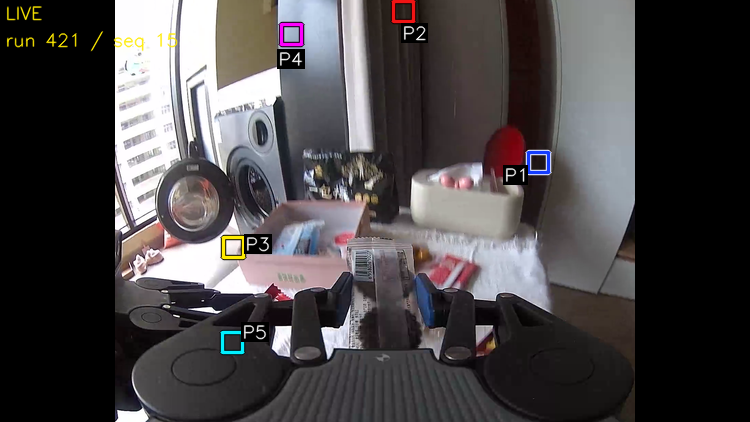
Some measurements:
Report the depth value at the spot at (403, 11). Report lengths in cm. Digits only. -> 62.6
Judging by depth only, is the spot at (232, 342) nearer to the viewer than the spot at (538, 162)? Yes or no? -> yes
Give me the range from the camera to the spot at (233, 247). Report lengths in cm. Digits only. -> 151.1
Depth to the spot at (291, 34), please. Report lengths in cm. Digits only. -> 69.5
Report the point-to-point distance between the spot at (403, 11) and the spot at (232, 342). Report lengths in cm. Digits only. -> 89.1
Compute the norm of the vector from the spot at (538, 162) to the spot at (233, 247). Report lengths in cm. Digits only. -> 183.1
